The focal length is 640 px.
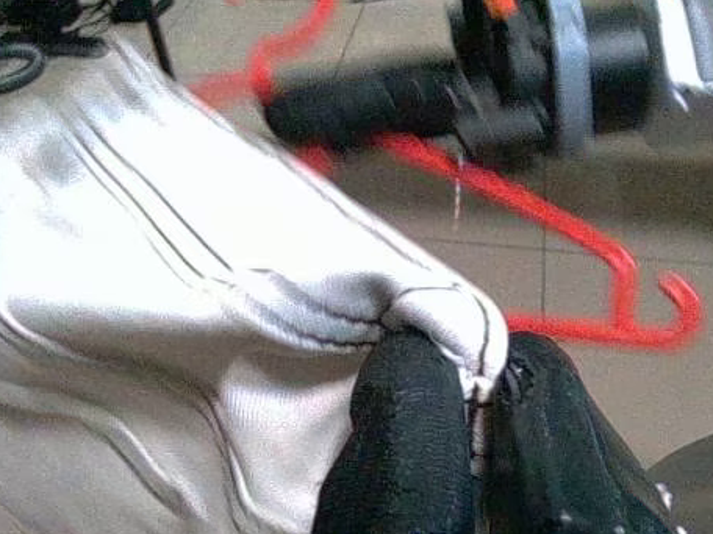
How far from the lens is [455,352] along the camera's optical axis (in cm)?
8.1

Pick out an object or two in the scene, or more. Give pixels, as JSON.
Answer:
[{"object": "red hanger", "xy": [543, 211]}]

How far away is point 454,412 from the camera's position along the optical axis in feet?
0.230

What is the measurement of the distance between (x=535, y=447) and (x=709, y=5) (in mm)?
210

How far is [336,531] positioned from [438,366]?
25mm

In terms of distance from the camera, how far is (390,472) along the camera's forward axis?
2.41 inches

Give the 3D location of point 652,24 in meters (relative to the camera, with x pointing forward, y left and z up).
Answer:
(0.219, -0.104, 0.086)

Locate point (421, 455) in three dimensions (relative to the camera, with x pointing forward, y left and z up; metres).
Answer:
(0.063, -0.007, -0.019)

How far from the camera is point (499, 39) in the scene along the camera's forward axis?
21.9cm

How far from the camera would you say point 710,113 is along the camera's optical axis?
0.721 feet

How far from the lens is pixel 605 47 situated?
0.220 metres

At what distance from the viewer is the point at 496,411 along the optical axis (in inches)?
3.08

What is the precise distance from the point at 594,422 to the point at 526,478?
0.044ft

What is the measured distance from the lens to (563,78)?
0.217 metres

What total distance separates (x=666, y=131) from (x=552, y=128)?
0.047 metres
